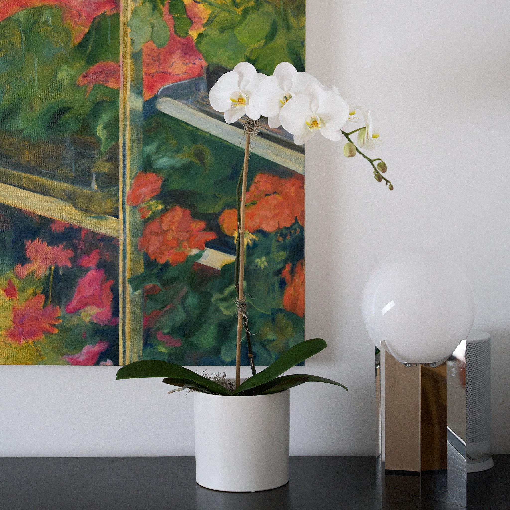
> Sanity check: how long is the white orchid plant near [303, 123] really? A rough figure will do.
approximately 0.49m
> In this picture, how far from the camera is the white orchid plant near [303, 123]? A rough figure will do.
approximately 1.01m
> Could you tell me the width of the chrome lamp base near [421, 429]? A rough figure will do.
approximately 0.14m
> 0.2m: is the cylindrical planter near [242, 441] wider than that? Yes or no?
no
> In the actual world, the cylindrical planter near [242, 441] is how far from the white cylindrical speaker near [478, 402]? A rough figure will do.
approximately 0.41m
